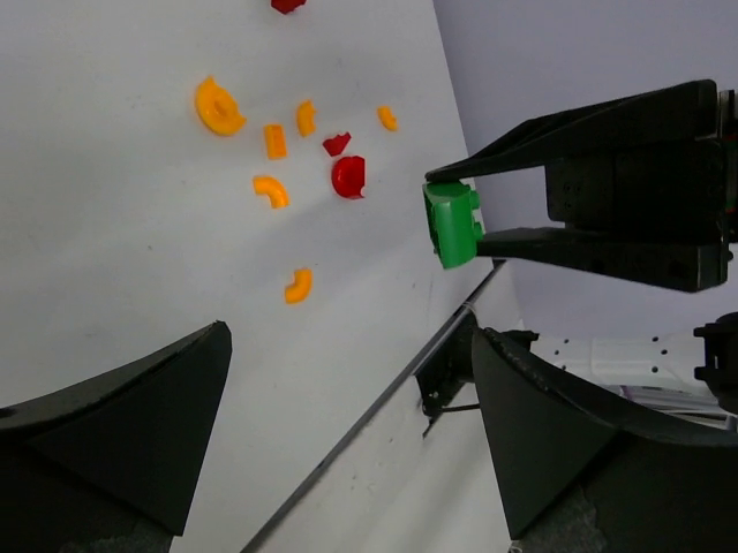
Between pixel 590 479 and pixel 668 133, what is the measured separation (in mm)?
162

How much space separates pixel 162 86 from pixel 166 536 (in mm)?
359

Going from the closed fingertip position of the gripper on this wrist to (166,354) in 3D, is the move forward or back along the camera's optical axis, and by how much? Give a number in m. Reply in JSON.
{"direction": "back", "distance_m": 0.037}

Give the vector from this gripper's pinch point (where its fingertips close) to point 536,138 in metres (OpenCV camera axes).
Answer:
(0.085, -0.083, 0.061)

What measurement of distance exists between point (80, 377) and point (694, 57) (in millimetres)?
794

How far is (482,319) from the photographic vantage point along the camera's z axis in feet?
2.64

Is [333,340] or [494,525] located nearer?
[333,340]

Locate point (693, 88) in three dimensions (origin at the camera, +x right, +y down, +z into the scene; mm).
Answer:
(122, -71, 167)

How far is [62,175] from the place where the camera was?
12.08 inches

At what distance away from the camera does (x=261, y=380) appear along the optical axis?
0.43 m

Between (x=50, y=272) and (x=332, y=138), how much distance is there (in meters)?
0.32

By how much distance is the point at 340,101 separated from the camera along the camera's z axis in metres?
0.54

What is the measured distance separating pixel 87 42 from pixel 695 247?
0.40 meters

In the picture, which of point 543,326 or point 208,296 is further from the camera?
point 543,326

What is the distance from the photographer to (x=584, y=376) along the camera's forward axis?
0.54 metres

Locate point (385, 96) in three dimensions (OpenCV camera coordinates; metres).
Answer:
(0.025, -0.248, 0.609)

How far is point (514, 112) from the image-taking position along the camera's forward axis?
0.76m

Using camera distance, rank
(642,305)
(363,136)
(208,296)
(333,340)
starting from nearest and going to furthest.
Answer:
(208,296)
(333,340)
(363,136)
(642,305)

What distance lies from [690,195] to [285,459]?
0.41m

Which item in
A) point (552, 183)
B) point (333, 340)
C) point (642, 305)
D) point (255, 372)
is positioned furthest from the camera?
point (642, 305)

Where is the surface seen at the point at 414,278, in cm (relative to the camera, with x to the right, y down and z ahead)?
(6.8, -0.2, 64.9)

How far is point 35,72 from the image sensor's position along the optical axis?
0.973 feet

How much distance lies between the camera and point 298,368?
0.47 metres

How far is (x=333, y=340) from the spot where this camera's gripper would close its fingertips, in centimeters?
36.7

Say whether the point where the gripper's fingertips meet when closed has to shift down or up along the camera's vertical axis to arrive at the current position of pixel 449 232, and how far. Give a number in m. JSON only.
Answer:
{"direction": "up", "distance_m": 0.039}

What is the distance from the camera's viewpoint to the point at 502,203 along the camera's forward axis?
2.779ft

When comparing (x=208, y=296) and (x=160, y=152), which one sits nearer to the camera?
(x=160, y=152)
